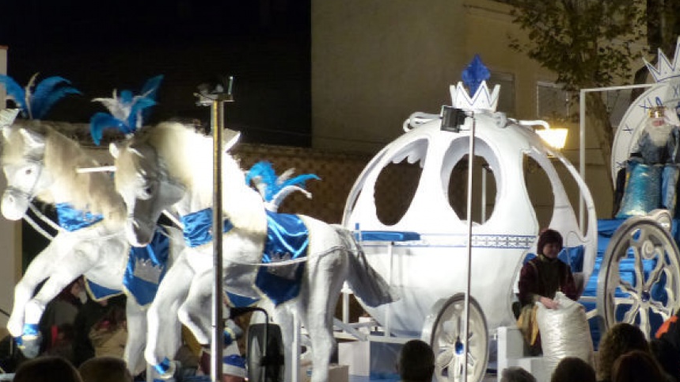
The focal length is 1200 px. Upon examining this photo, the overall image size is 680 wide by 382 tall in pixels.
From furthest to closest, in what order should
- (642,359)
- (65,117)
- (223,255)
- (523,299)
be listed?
(65,117)
(523,299)
(223,255)
(642,359)

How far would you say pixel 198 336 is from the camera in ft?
24.0

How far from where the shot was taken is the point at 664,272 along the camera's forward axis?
970cm

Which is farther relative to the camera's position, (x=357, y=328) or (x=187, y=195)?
(x=357, y=328)

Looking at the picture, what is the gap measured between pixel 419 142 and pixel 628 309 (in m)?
2.51

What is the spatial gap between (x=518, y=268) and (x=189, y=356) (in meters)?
2.55

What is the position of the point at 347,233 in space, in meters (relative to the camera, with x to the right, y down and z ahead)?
(0.05, 0.28, 7.99)

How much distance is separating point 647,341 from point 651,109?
19.8 ft

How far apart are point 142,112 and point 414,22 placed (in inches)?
461

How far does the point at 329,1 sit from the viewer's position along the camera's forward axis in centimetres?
1997

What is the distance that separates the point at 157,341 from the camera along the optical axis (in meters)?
7.39

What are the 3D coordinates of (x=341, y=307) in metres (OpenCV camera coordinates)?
(0.02, 1.50, 15.50)

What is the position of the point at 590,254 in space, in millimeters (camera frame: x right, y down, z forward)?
(1958, 498, 9276)

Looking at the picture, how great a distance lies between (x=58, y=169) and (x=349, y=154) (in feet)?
27.8

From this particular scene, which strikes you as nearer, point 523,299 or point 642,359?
point 642,359

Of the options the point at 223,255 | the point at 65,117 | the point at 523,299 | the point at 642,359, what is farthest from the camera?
the point at 65,117

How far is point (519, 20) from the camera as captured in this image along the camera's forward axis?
55.4 feet

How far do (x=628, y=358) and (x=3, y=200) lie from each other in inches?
165

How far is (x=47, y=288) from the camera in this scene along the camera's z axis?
24.2 feet

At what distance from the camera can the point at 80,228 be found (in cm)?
760

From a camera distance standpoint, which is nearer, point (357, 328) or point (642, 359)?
point (642, 359)

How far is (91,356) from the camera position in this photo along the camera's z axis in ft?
28.5

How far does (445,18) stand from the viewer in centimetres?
1818
